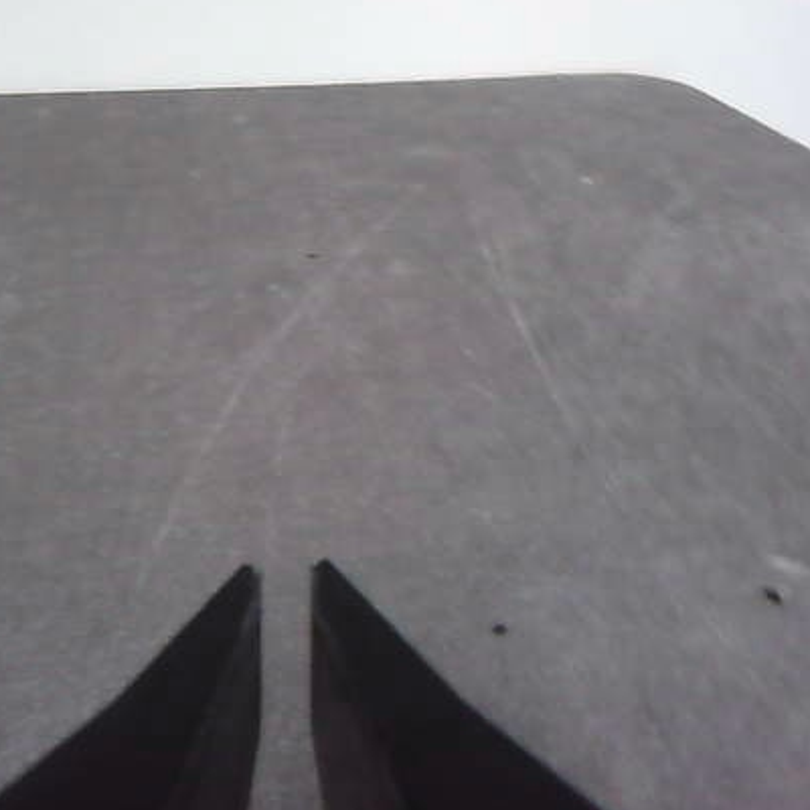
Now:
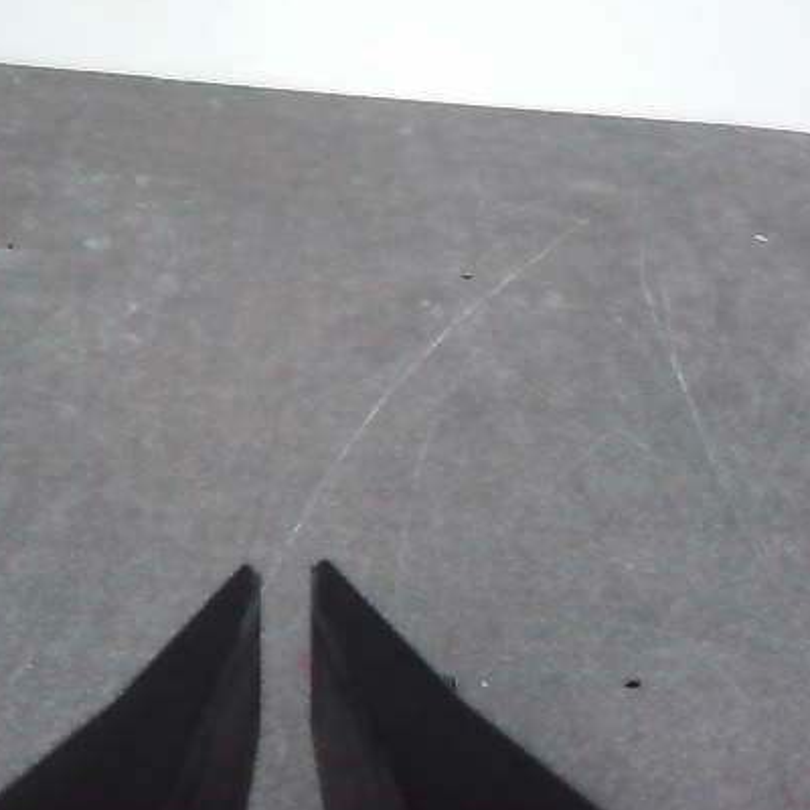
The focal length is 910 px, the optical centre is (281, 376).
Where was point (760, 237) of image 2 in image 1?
[585, 180]
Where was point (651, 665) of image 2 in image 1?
[515, 608]
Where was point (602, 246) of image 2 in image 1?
[440, 208]
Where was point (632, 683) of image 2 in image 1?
[500, 629]
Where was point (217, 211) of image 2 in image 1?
[55, 223]
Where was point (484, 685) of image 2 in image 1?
hidden
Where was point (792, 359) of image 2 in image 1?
[623, 293]
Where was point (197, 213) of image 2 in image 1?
[34, 227]
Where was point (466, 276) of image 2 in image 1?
[312, 255]
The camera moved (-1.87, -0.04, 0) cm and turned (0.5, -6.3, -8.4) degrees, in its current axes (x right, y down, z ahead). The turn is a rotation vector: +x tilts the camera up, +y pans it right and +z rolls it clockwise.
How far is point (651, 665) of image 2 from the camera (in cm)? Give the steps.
Match in image 1: (515, 608)
Lens distortion: small
Without the rotation = (515, 608) rotated by (-0.5, 6.3, 8.4) degrees = (587, 665)
Parallax in x = 587 - 651 = -64 px
Pixels from centre = 587 - 281 = 306 px
Depth = (focal length * move right - pixels from centre * move ahead) / parallax = (910 * (-1.87) - 306 * 0) / (-64) = (-1701.7 - 0) / (-64) = -1701.7 / (-64) = 26.6 cm
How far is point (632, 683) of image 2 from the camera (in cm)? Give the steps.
Match in image 1: (500, 629)
Lens distortion: small
Without the rotation = (500, 629) rotated by (-0.5, 6.3, 8.4) degrees = (568, 683)
Parallax in x = 568 - 632 = -64 px
Pixels from centre = 568 - 281 = 287 px
Depth = (focal length * move right - pixels from centre * move ahead) / parallax = (910 * (-1.87) - 287 * 0) / (-64) = (-1701.7 - 0) / (-64) = -1701.7 / (-64) = 26.6 cm
